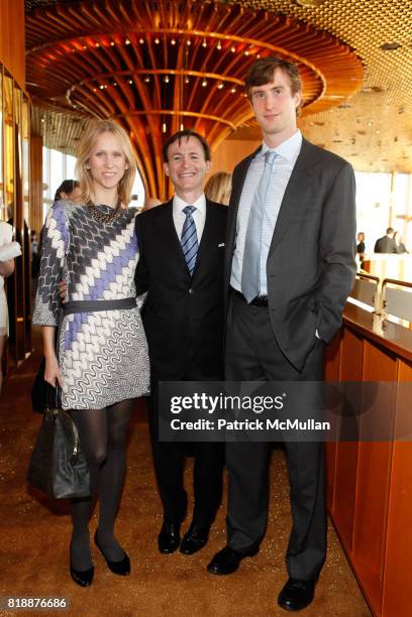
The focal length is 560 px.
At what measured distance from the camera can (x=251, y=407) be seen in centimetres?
230

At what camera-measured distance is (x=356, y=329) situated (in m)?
2.29

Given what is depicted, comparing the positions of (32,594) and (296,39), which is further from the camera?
(296,39)

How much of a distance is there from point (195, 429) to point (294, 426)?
517 mm

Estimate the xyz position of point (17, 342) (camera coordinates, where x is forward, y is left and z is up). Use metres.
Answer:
(6.08, 2.05, -0.37)

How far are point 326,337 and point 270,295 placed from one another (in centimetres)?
25

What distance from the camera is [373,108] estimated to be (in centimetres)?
1370

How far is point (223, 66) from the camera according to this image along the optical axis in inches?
342

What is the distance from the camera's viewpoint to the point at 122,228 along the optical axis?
2174 millimetres

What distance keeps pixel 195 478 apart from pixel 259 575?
0.48 meters

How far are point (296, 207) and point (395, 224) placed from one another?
25586mm

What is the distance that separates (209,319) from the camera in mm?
2322

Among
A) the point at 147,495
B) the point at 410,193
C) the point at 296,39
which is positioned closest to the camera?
the point at 147,495

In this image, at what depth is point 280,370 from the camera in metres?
2.11

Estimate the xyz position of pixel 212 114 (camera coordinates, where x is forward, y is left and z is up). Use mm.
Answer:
(9664, -114, 3370)

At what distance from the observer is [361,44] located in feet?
29.4

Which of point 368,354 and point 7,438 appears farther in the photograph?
point 7,438

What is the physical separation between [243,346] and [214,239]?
477mm

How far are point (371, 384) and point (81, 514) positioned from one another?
4.04 feet

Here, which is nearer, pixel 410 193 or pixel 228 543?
pixel 228 543

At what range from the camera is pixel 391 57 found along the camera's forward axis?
963 cm

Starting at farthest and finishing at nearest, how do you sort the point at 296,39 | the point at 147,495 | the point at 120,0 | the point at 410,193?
the point at 410,193, the point at 296,39, the point at 120,0, the point at 147,495

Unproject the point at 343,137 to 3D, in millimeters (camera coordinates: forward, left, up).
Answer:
(17891, -4424, 5494)
